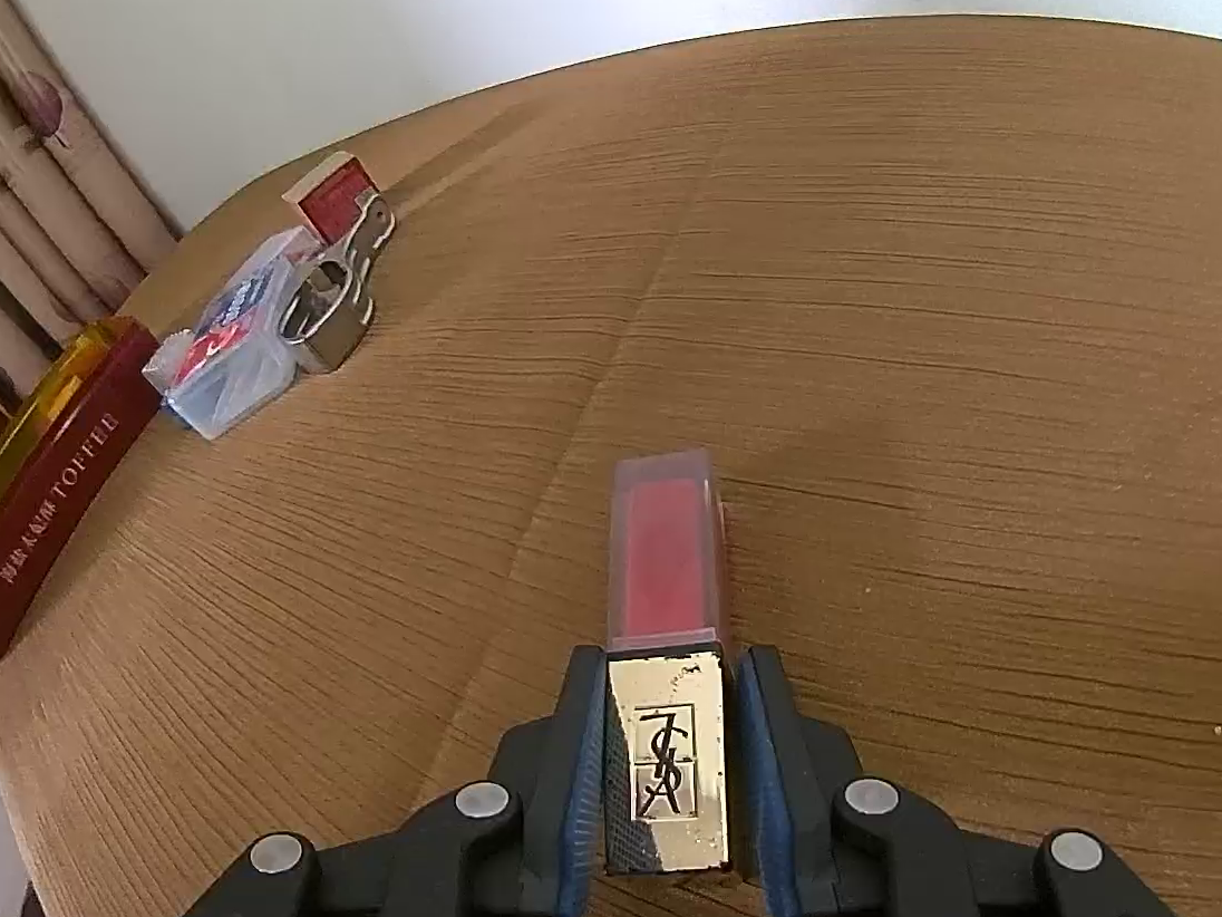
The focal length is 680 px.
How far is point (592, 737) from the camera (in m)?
0.09
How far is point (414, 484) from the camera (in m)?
0.20
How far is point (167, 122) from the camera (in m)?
0.64
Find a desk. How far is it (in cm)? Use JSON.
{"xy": [1068, 406], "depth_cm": 13.6}
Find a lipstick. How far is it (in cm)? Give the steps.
Position in the image: (669, 618)
Endpoints: (608, 662), (725, 660)
Apparent size = √((725 - 608)² + (662 - 660)²) = 117 px
Real size ≈ 1.9 cm
Distance = focal length · real size / apparent size = 680 · 1.9 / 117 = 11.0 cm
